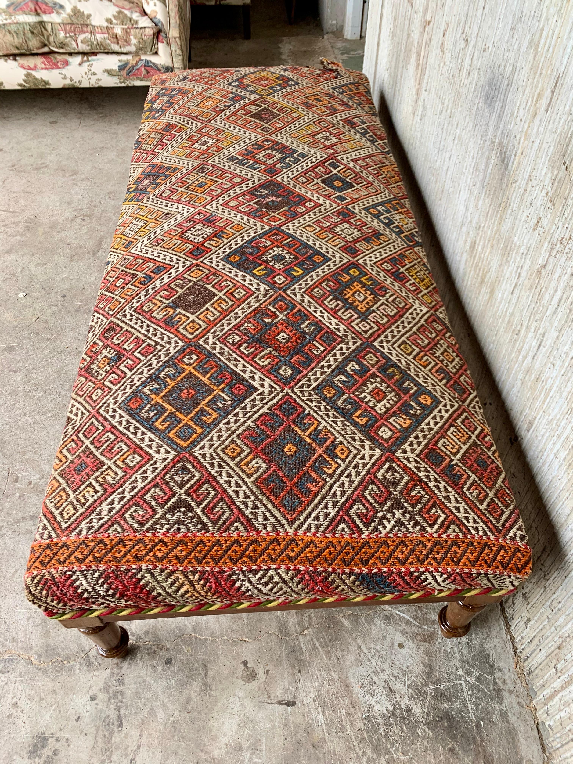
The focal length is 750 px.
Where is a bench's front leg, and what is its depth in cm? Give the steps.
Location: (108, 639)
Opposite edges: (78, 628), (127, 648)
Span in pixels = √((127 - 78)² + (648 - 628)²) = 53 px
True span ≈ 6.8 cm
Depth = focal length · true span / span in pixels = 750 · 6.8 / 53 = 96.2 cm
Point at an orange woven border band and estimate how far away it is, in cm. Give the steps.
Location: (283, 555)
Opposite edges: (31, 551), (528, 555)
Span in pixels = √((528 - 31)² + (555 - 551)²) = 497 px
True span ≈ 53.2 cm
Depth = focal length · true span / span in pixels = 750 · 53.2 / 497 = 80.3 cm
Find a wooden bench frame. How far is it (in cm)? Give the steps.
Location: (117, 634)
Opposite edges: (63, 625), (503, 597)
Span in pixels = √((503 - 63)² + (625 - 597)²) = 441 px
True span ≈ 55.9 cm
Depth = focal length · true span / span in pixels = 750 · 55.9 / 441 = 95.1 cm
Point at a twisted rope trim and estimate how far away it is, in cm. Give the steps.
Location: (270, 603)
Opposite edges: (45, 614), (511, 591)
Span in pixels = √((511 - 45)² + (614 - 591)²) = 467 px
True span ≈ 53.5 cm
Depth = focal length · true span / span in pixels = 750 · 53.5 / 467 = 85.9 cm
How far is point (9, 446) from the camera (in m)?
1.253
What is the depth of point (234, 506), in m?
0.821
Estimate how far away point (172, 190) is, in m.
1.191
